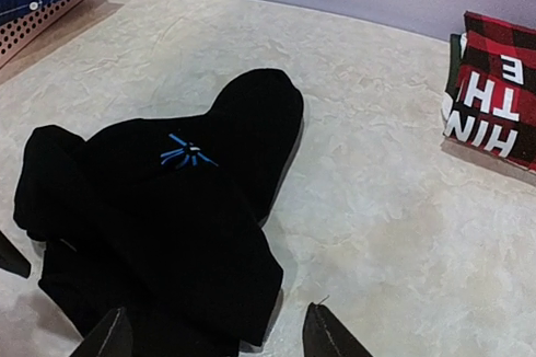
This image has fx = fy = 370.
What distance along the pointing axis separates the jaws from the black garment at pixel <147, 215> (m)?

Estimated 0.151 meters.

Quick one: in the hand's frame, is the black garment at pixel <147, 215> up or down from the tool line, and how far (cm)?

Shift 7.5 centimeters down.

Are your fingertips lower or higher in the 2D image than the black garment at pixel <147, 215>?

The fingertips are lower in the 2D image.

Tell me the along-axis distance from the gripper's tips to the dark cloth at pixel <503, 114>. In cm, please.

Something like 20.5 centimeters.

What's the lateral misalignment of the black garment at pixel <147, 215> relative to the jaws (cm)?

My estimate is 4.8 centimeters left.

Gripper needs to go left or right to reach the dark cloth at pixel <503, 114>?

Looks like right.

